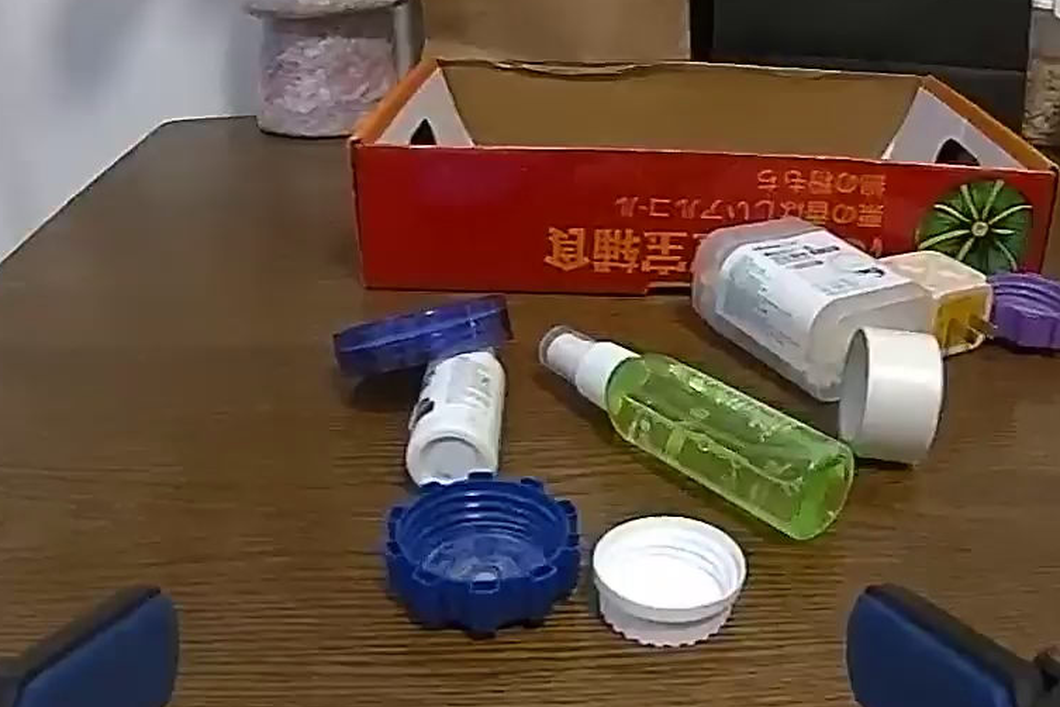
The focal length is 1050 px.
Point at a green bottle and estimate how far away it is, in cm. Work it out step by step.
Position in the image: (708, 433)
Edges: (669, 471), (716, 379)
Size in the image = √((716 − 669)² + (471 − 379)²) = 103 px
Actual size ≈ 3.2 cm
Distance from the camera = focal length × actual size / size in the image = 1050 × 3.2 / 103 = 32.6 cm
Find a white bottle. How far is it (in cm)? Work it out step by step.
Position in the image: (461, 413)
Edges: (411, 414), (503, 421)
Size in the image = √((503 − 411)² + (421 − 414)²) = 92 px
Actual size ≈ 3.0 cm
Distance from the camera = focal length × actual size / size in the image = 1050 × 3.0 / 92 = 34.2 cm
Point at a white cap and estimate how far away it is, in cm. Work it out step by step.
Position in the image: (670, 579)
Edges: (593, 581), (745, 581)
Size in the image = 745 − 593 = 152 px
Actual size ≈ 4.1 cm
Distance from the camera = focal length × actual size / size in the image = 1050 × 4.1 / 152 = 28.3 cm
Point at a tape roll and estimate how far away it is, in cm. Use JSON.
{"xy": [893, 388], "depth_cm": 32.4}
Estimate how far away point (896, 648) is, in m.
0.121
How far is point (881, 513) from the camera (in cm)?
32.1
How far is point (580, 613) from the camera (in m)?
0.282
